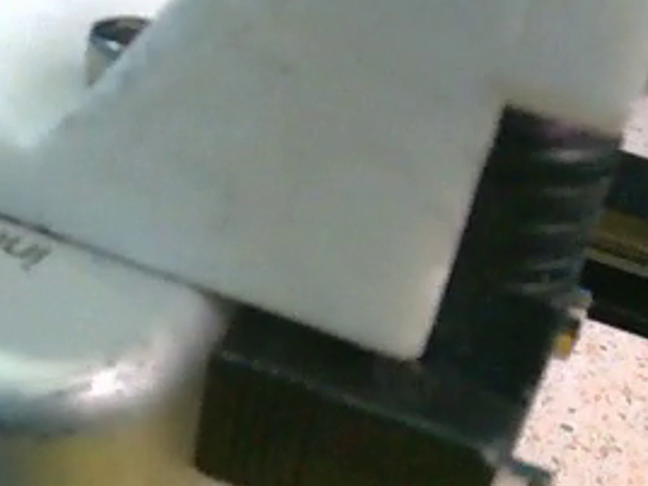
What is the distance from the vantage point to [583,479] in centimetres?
27.8

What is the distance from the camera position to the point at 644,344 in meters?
0.321

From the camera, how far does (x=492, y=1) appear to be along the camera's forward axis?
0.157ft

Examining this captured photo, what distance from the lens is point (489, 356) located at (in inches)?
2.15

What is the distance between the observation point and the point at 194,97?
5.1 cm

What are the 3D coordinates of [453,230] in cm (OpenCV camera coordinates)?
(0.7, -0.1, 5.2)

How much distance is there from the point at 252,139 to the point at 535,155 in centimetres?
1.5

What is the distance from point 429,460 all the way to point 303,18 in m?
0.025

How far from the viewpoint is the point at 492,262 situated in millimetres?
54

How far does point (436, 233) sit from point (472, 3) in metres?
0.012

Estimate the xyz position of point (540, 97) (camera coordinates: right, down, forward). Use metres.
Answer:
(0.011, -0.007, 0.049)

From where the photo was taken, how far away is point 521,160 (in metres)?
0.051

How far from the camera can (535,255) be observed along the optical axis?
5.3 centimetres

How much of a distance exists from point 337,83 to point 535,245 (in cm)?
1.4

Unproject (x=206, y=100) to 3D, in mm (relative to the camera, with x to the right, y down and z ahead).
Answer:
(-6, -8, 51)

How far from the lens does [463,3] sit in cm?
4.8
